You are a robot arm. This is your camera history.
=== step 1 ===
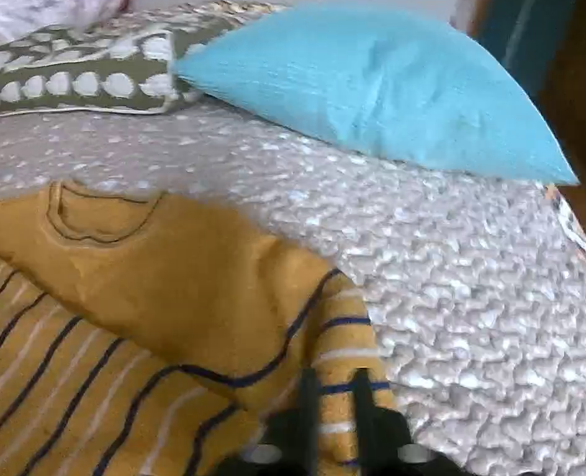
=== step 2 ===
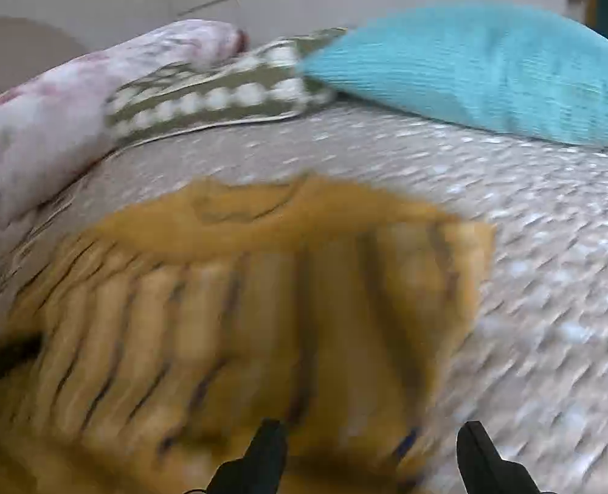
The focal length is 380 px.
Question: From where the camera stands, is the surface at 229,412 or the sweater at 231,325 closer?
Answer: The surface at 229,412, I think.

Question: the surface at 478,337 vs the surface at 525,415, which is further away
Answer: The surface at 478,337, I'd say.

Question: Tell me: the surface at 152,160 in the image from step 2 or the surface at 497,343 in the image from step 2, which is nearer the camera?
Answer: The surface at 497,343 in the image from step 2 is closer.

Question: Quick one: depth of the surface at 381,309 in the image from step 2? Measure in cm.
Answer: Roughly 20 cm from the viewpoint.

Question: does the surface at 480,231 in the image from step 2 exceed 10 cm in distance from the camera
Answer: Yes.

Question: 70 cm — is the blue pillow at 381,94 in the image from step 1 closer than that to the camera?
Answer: Yes.

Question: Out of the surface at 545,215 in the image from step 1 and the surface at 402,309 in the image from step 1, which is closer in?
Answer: That would be the surface at 402,309 in the image from step 1.

